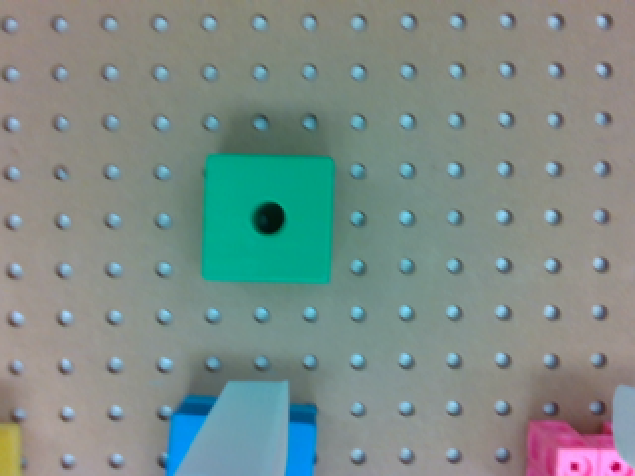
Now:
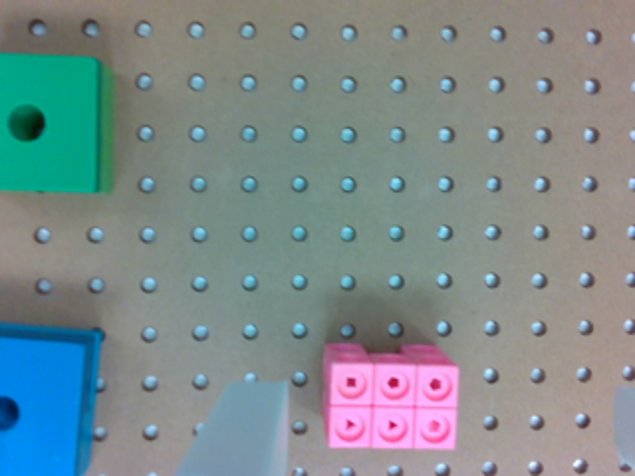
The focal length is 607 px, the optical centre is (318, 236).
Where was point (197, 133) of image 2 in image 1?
[405, 218]
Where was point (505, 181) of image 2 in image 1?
out of view
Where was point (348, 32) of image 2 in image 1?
[554, 119]
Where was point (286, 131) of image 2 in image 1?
[492, 215]
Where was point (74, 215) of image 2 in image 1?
[291, 296]
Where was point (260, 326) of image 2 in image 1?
[464, 403]
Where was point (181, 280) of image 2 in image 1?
[389, 358]
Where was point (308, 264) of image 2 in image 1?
[511, 343]
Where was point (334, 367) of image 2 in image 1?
[559, 452]
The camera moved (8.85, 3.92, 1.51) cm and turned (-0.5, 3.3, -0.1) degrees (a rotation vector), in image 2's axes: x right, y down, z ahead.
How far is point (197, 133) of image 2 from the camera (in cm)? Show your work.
Match in image 1: (405, 218)
Lens distortion: small
With the camera's turn undone = (405, 218) rotated by (0.5, -3.3, 0.1) degrees = (370, 213)
Shift in x = 370 - 197 = 173 px
Pixels from centre = 370 - 318 = 52 px
Depth = (focal length * move right - pixels from centre * move ahead) / shift = (607 * 8.85 - 52 * 1.51) / 173 = (5371.95 - 78.52) / 173 = 5293.43 / 173 = 30.6 cm
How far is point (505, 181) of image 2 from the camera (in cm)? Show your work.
Match in image 1: out of view, so can't triangulate
Depth ~ 31.8 cm
